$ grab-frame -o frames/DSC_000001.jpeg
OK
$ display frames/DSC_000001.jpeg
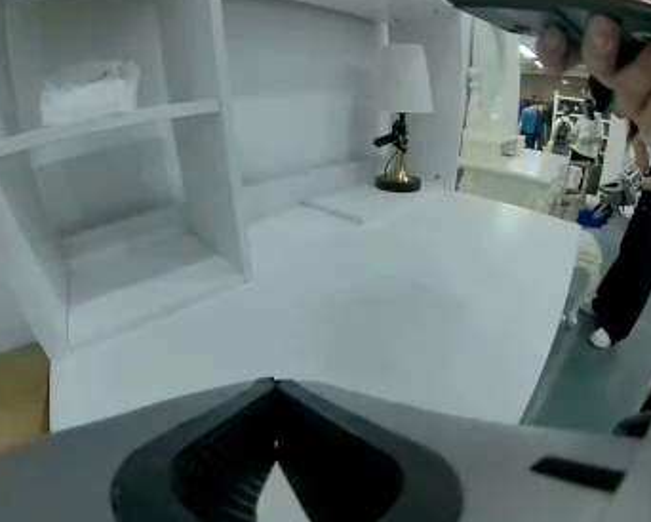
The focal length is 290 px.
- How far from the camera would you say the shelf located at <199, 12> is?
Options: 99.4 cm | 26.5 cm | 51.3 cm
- 26.5 cm
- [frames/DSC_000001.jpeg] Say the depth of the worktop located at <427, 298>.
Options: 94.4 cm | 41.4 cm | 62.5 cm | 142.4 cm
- 41.4 cm
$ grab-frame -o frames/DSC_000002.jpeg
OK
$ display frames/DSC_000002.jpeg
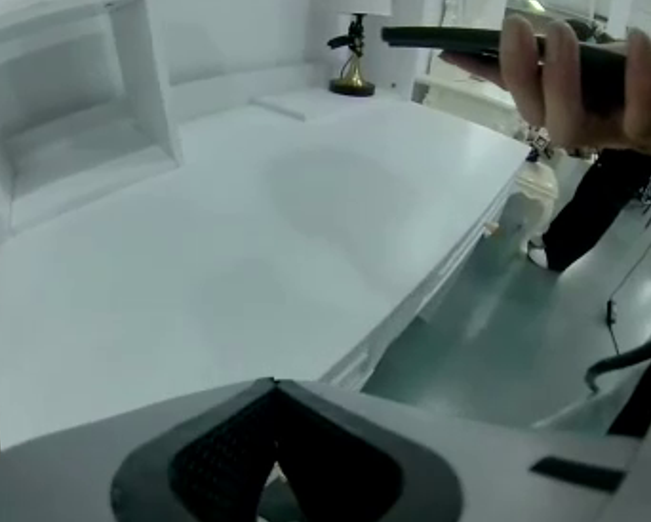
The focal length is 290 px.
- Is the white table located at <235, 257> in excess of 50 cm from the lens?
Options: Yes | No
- No
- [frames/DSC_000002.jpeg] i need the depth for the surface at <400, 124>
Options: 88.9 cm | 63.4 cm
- 63.4 cm
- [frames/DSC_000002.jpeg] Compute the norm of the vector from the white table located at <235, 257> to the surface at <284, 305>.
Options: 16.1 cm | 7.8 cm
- 7.8 cm
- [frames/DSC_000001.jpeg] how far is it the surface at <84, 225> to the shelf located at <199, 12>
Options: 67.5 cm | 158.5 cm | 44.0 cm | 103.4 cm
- 44.0 cm
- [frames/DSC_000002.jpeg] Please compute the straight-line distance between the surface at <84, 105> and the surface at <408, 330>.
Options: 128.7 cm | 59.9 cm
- 128.7 cm
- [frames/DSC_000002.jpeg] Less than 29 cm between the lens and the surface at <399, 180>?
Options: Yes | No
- No
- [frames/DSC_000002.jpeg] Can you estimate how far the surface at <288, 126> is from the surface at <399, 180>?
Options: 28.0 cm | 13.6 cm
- 28.0 cm
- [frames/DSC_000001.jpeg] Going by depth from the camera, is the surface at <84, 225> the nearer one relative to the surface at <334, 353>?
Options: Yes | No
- No
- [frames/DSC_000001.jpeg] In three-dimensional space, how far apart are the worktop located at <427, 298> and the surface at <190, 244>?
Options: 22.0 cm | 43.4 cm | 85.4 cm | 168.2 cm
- 43.4 cm
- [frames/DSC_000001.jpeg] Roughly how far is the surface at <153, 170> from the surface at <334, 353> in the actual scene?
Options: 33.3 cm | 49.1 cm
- 49.1 cm
